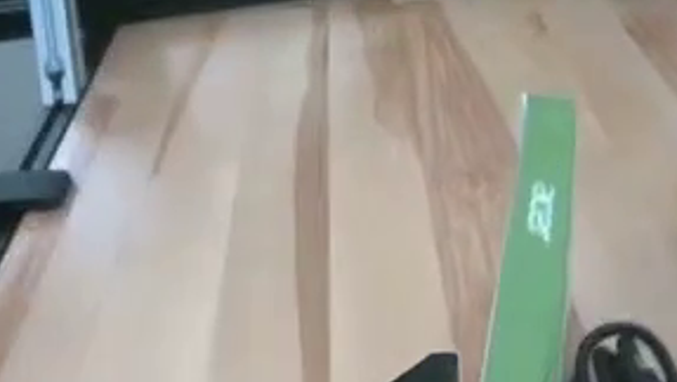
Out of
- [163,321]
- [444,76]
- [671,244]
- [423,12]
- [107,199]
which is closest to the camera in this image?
[671,244]

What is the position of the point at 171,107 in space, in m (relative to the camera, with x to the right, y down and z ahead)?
(-0.089, -0.045, 0.458)

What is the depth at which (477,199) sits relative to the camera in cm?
33.4

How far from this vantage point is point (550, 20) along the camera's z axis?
0.47 metres

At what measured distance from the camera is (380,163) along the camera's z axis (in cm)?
37.1

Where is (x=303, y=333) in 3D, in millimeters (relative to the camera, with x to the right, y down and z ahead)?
(-12, 52, 287)

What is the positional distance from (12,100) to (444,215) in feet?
0.99

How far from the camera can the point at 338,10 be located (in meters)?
0.53

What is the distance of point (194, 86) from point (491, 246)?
0.24m

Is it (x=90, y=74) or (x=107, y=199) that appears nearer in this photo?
(x=107, y=199)

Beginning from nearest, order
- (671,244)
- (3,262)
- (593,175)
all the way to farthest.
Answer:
(671,244), (593,175), (3,262)

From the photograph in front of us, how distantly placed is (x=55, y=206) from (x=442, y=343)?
8.23 inches

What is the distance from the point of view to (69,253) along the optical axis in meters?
0.36

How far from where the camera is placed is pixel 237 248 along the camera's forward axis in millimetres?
338

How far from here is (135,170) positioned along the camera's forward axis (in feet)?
1.33

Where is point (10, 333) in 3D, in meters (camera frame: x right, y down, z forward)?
(-0.123, 0.055, 0.321)

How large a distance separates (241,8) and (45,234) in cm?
24.8

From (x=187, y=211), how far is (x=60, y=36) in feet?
0.60

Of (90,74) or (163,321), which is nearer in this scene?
(163,321)

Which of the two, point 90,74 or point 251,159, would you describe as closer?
point 251,159

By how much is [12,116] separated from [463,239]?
300 mm

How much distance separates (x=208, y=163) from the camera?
399 millimetres

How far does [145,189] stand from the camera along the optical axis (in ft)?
1.28
